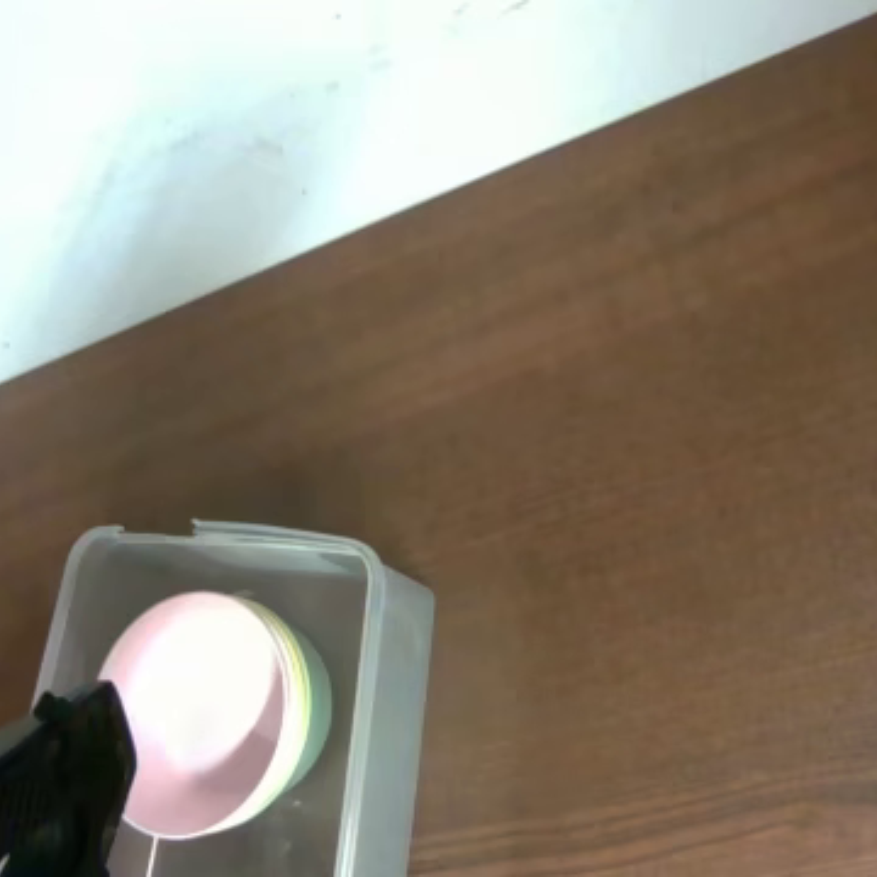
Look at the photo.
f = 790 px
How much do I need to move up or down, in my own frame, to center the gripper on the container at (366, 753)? down by 8.2 inches
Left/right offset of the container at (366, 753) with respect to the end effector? left by 2.6 inches
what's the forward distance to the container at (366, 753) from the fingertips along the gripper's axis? around 7.6 inches
